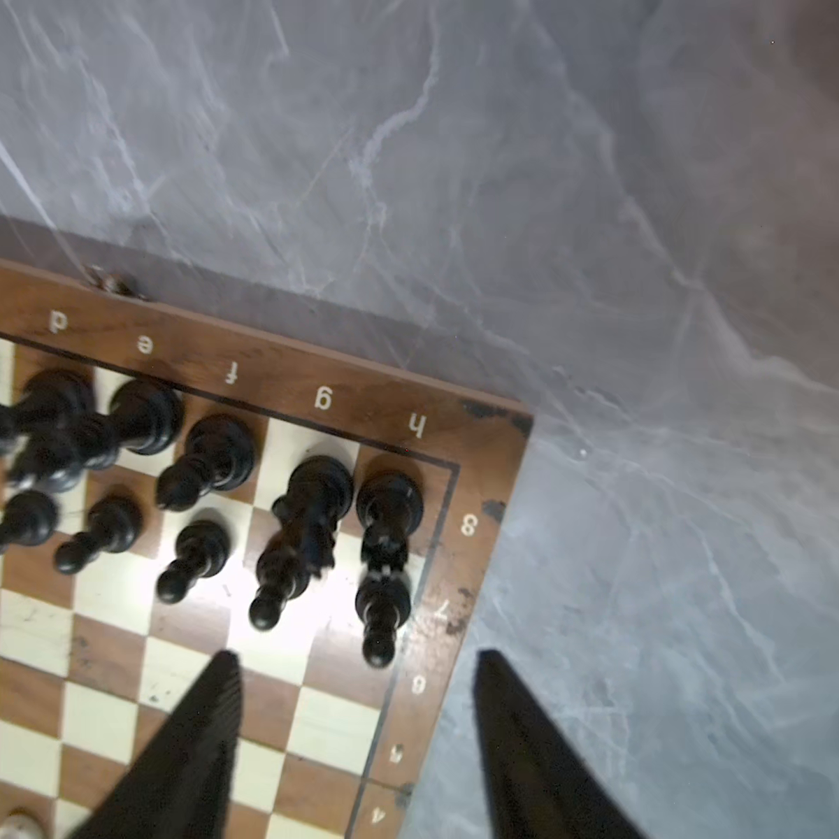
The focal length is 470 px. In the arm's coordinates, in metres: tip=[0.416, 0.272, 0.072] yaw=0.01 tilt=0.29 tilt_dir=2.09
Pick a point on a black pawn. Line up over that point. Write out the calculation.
Black pawn: pixel (379, 617)
Going straight down, the gripper lands at: (359, 628)
Gap right in the picture: about 0.004 m
Gap up in the picture: about 0.001 m
Picture right, in the arm's axes = (cos(yaw), sin(yaw)) = (cos(0.01), sin(0.01)) = (1.000, 0.010)
Picture up, in the arm's axes = (-sin(yaw), cos(yaw)) = (-0.010, 1.000)
Move = gap right * picture right + gap up * picture up = 0.004 * (1.000, 0.010) + 0.001 * (-0.010, 1.000) = (0.004, 0.001) m
Goal = tip + move = (0.416, 0.272) + (0.004, 0.001) = (0.420, 0.273) m
Length of the move = sqrt(0.004^2 + 0.001^2) = 0.004 m
Lined up already (within 0.02 m)? 0.004 < 0.02, so yes
